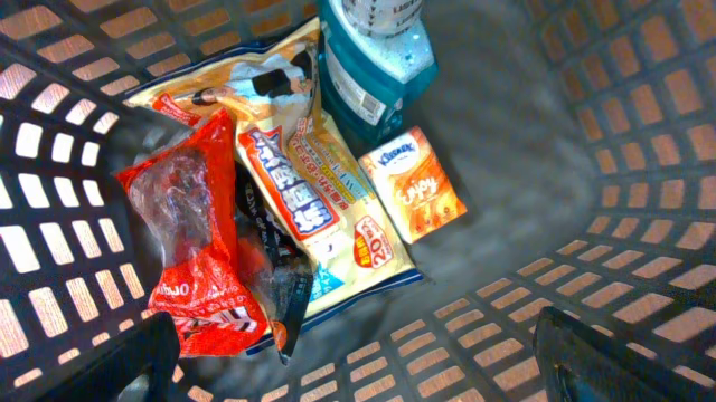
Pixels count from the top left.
Query: how wide would u say the orange packet at (401,166) is
1) 3.5 centimetres
2) 5.1 centimetres
Result: 2
Query: Camera-to-yellow wet-wipe pack range?
1) 24.8 centimetres
2) 37.5 centimetres
3) 56.7 centimetres
4) 85.8 centimetres
Result: 1
Query: Estimate the actual length of the orange packet at (401,166).
1) 12.8 centimetres
2) 4.0 centimetres
3) 7.1 centimetres
Result: 3
Query: The teal bottle or the red snack packet at (180,189), farther from camera?
1) the teal bottle
2) the red snack packet
Result: 2
